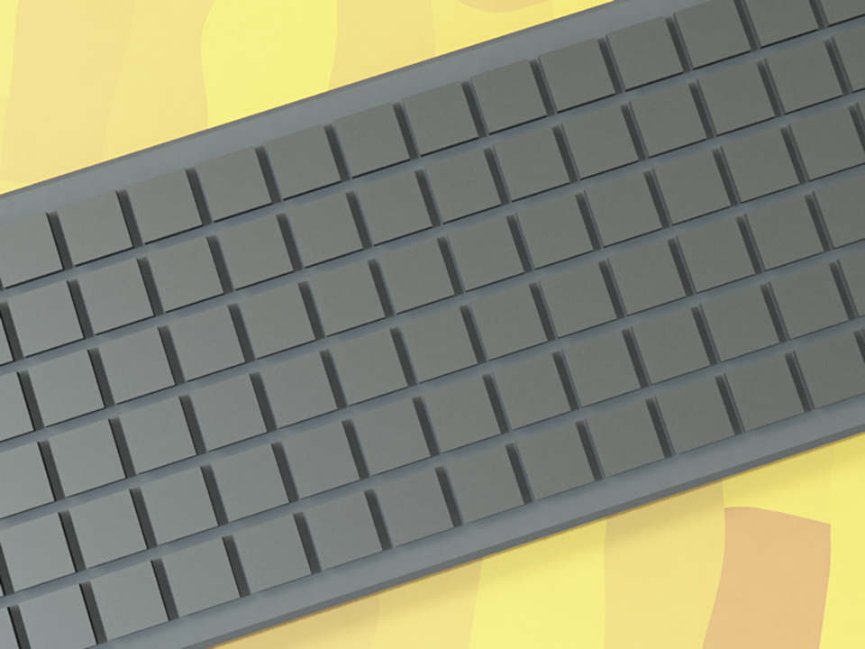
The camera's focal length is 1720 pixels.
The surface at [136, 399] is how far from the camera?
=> approximately 0.446 meters
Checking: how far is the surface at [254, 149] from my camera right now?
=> approximately 0.452 meters
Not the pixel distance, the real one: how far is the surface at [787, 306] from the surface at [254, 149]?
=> approximately 0.145 meters
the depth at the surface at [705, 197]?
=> approximately 0.450 meters
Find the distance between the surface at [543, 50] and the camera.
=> approximately 0.459 meters
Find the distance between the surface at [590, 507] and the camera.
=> approximately 0.442 meters
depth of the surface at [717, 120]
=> approximately 0.453 meters
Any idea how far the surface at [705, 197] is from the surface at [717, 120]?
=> approximately 0.021 meters
